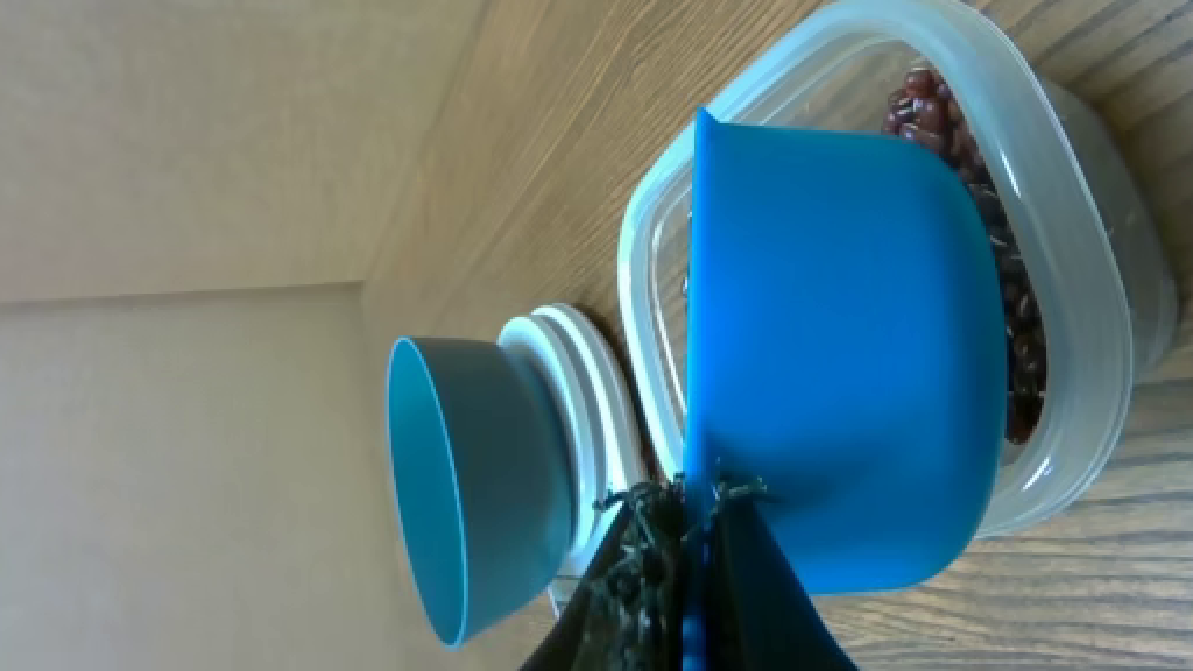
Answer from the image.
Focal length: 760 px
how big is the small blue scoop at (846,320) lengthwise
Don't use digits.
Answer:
Seven centimetres
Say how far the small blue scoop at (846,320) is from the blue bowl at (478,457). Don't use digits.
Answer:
Thirty centimetres
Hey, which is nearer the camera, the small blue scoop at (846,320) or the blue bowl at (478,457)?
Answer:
The small blue scoop
